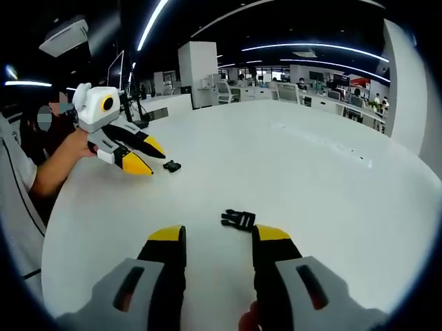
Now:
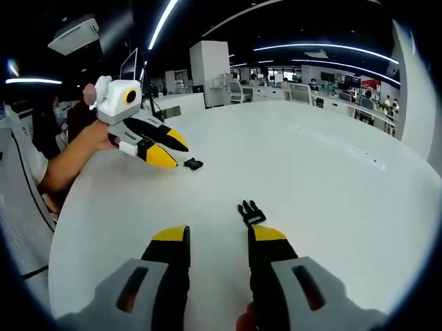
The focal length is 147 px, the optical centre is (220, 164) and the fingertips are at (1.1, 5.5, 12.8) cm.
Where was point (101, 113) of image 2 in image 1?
[80, 121]
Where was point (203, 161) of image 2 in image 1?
[181, 163]
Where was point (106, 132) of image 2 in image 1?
[86, 139]
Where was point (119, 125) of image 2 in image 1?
[98, 133]
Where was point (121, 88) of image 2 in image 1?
[99, 95]
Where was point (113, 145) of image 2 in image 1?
[93, 152]
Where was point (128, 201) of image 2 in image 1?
[111, 207]
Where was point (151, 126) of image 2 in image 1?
[129, 133]
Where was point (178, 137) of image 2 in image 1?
[154, 144]
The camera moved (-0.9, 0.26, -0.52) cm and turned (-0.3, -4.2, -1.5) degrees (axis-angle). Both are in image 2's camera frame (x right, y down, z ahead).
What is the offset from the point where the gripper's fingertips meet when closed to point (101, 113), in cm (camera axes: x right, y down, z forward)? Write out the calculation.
In image 1: (80, 121)
Lens distortion: too large to triangulate
Depth ≈ 17.4 cm
Right of the camera ≈ -20.0 cm
Down from the camera ≈ -8.6 cm
Offset = (right, down, depth) − fingertips = (-20.0, -8.6, 17.4) − (1.1, 5.5, 12.8) = (-21.1, -14.1, 4.6) cm
Between the fingers? no
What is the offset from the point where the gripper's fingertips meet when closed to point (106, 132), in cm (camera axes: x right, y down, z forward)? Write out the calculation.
In image 1: (86, 139)
Lens distortion: too large to triangulate
Depth ≈ 19.4 cm
Right of the camera ≈ -19.8 cm
Down from the camera ≈ -5.7 cm
Offset = (right, down, depth) − fingertips = (-19.8, -5.7, 19.4) − (1.1, 5.5, 12.8) = (-20.9, -11.2, 6.6) cm
Between the fingers? no
